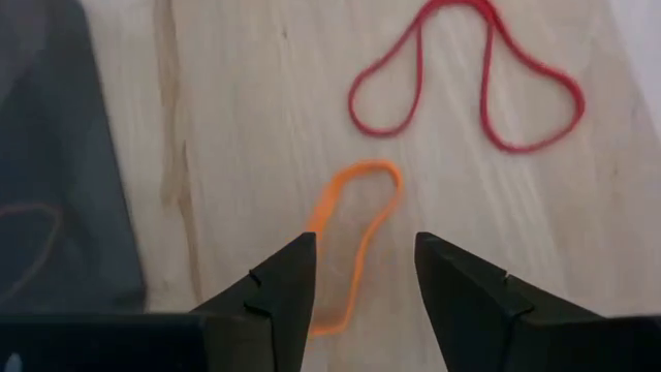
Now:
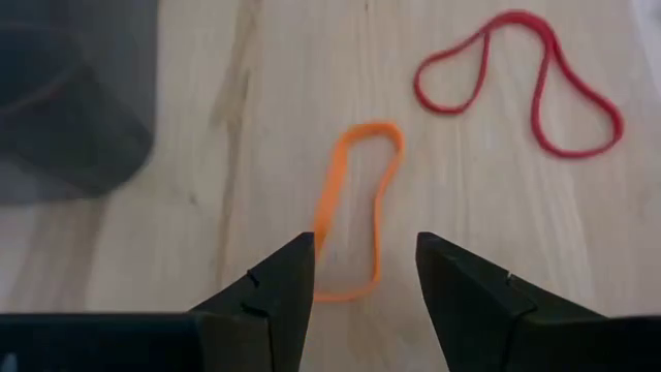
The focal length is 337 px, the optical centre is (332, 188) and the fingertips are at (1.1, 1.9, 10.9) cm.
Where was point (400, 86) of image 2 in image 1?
[335, 114]
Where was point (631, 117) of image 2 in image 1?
[592, 84]
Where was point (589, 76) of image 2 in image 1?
[540, 49]
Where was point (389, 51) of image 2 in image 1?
[318, 77]
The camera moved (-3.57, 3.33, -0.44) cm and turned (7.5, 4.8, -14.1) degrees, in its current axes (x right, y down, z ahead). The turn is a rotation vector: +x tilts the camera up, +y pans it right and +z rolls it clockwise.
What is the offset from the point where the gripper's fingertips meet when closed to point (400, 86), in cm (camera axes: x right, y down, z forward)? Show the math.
Same point in image 1: (335, 114)
Lens distortion: small
Without the rotation = (335, 114) rotated by (-7.5, -4.8, 14.1) degrees = (319, 158)
Parallax in x = 319 - 400 = -81 px
Pixels from centre = 319 - 332 = -13 px
Depth = (focal length * move right - pixels from centre * move ahead) / parallax = (337 * (-3.57) - (-13) * (-0.44)) / (-81) = (-1203.09 - 5.72) / (-81) = -1208.81 / (-81) = 14.9 cm
Right of the camera = (x - centre x) * depth / focal length = (400 - 332) * 14.9 / 337 = 3.0 cm
Down from the camera = (y - centre y) * depth / focal length = (86 - 188) * 14.9 / 337 = -4.5 cm
From the fingertips = (right, down, depth) - fingertips = (3.0, -4.5, 14.9) - (1.1, 1.9, 10.9) = (1.9, -6.4, 4.0) cm
Would the fingertips close on that exact spot? no
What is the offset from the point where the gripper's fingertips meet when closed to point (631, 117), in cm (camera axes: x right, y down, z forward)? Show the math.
Same point in image 1: (592, 84)
Lens distortion: small
Without the rotation = (592, 84) rotated by (-7.5, -4.8, 14.1) degrees = (556, 192)
Parallax in x = 556 - 631 = -75 px
Pixels from centre = 556 - 332 = 224 px
Depth = (focal length * move right - pixels from centre * move ahead) / parallax = (337 * (-3.57) - 224 * (-0.44)) / (-75) = (-1203.09 - (-98.56)) / (-75) = -1104.53 / (-75) = 14.7 cm
Right of the camera ≈ 13.2 cm
Down from the camera ≈ -3.1 cm
From the fingertips = (right, down, depth) - fingertips = (13.2, -3.1, 14.7) - (1.1, 1.9, 10.9) = (12.1, -5.0, 3.8) cm
Would the fingertips close on that exact spot? no
